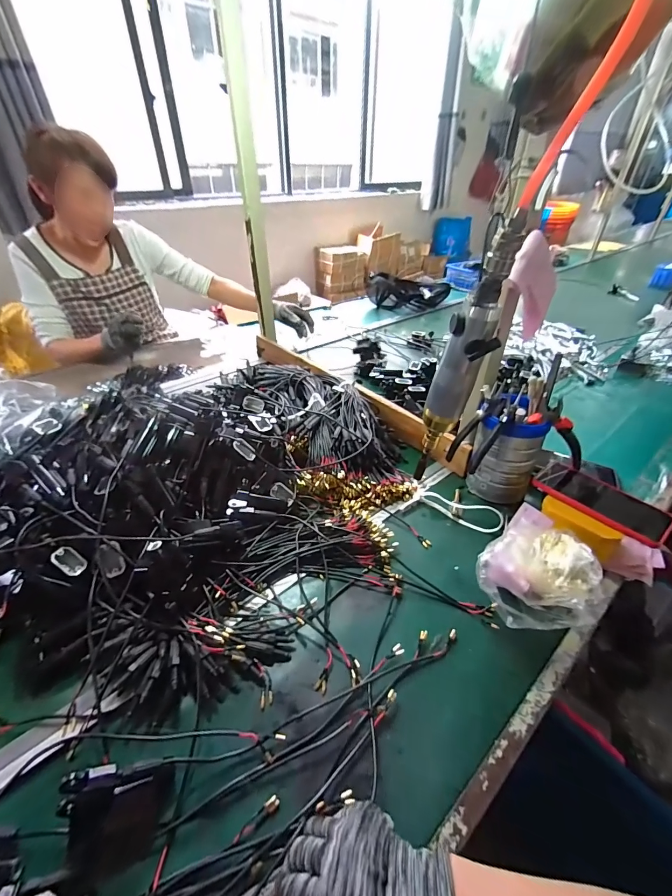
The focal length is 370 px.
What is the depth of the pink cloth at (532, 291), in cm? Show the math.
Opposite edges: (538, 229), (525, 340)
True size parallel to the image plane: about 14.0 cm
Size in pixels = sqrt((538 - 525)^2 + (340 - 229)^2) = 112 px
Distance from the camera = focal length * true size / size in pixels = 370 * 14.0 / 112 = 46.2 cm
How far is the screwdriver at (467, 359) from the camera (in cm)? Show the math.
Opposite edges: (503, 220), (425, 469)
True size parallel to the image plane: about 26.0 cm
Size in pixels = sqrt((503 - 425)^2 + (469 - 220)^2) = 261 px
Distance from the camera = focal length * true size / size in pixels = 370 * 26.0 / 261 = 36.9 cm
